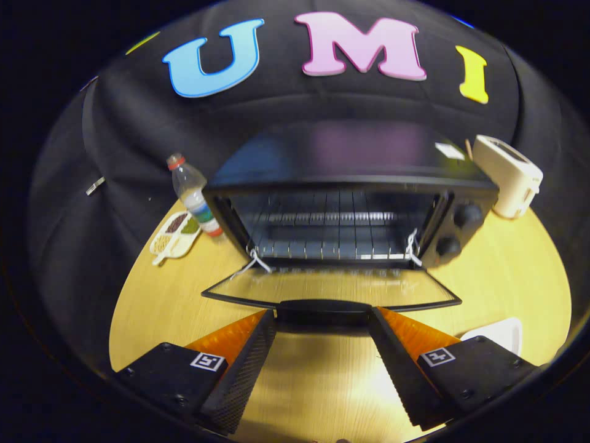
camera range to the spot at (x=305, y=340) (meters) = 0.236
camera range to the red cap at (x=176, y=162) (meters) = 0.280
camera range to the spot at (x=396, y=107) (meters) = 0.439
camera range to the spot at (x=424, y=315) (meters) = 0.220
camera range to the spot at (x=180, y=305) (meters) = 0.308
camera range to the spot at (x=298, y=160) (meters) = 0.228
